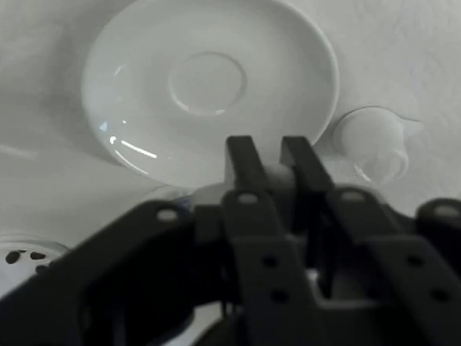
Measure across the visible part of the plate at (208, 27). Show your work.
Physical size ~ 12.2 cm
Edge pixels: (90, 127), (319, 30)
Size in pixels = sqrt((319 - 90)**2 + (127 - 30)**2) = 249 px
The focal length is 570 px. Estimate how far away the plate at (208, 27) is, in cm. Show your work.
Depth = focal length * physical size / size in pixels = 570 * 12.2 / 249 = 27.9 cm
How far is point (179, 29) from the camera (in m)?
0.264
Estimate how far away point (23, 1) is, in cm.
26.3
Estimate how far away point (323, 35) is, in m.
0.261
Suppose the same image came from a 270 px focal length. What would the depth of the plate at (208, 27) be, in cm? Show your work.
Depth = focal length * physical size / size in pixels = 270 * 12.2 / 249 = 13.2 cm
